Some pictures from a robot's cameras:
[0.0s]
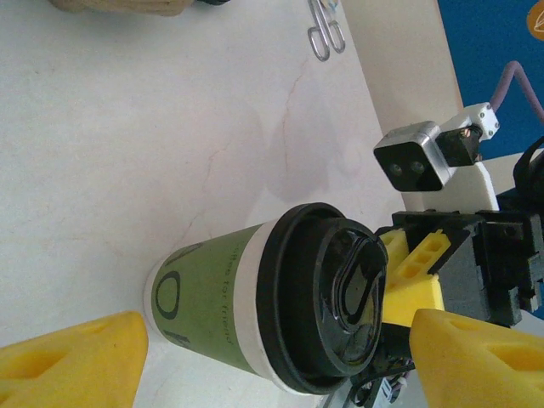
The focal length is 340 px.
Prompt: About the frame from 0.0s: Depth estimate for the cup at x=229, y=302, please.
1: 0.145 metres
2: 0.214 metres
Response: 1

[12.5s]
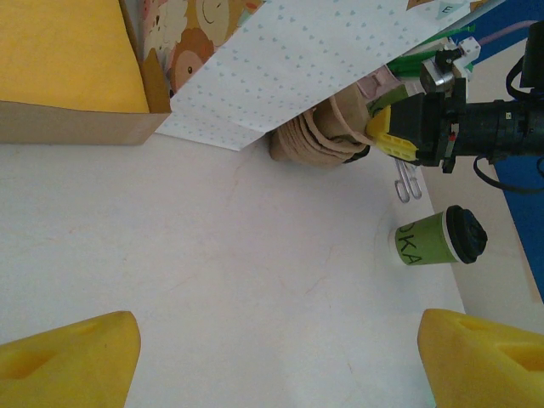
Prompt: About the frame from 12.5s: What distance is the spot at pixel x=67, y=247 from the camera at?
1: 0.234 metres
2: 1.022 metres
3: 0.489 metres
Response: 1

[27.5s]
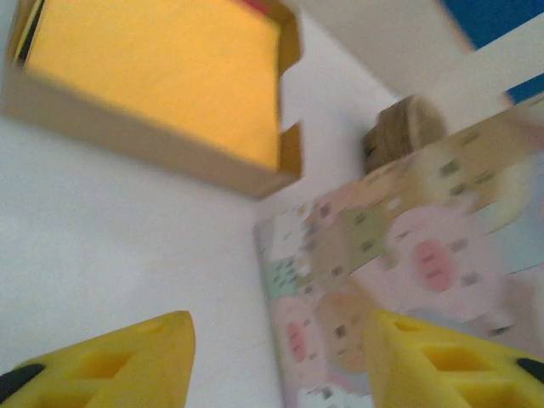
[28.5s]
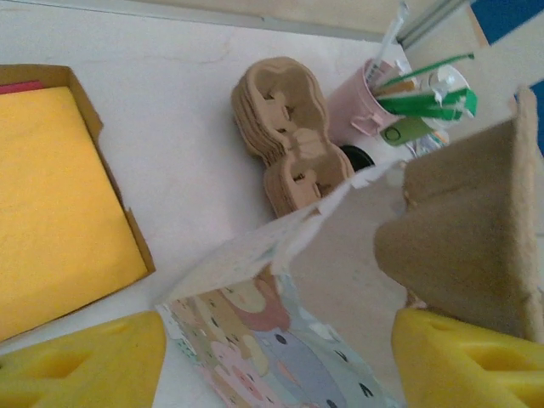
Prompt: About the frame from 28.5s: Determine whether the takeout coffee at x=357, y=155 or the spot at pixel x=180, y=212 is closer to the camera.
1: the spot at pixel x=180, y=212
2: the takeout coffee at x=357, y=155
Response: 1

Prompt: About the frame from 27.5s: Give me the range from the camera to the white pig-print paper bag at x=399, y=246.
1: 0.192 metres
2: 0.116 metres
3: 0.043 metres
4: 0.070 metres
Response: 1

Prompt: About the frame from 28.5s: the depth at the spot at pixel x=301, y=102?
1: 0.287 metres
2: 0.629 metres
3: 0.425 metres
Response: 3

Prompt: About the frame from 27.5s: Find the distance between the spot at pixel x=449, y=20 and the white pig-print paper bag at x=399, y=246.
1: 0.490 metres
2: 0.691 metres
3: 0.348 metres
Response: 1

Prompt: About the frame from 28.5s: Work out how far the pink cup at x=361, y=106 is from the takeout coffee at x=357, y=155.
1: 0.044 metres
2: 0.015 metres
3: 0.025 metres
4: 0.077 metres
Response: 4

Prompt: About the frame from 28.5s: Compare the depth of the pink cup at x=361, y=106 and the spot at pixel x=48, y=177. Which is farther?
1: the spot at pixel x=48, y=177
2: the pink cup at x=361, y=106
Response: 2

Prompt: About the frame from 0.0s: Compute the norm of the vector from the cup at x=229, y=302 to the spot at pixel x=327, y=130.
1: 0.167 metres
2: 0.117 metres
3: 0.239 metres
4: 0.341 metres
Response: 4

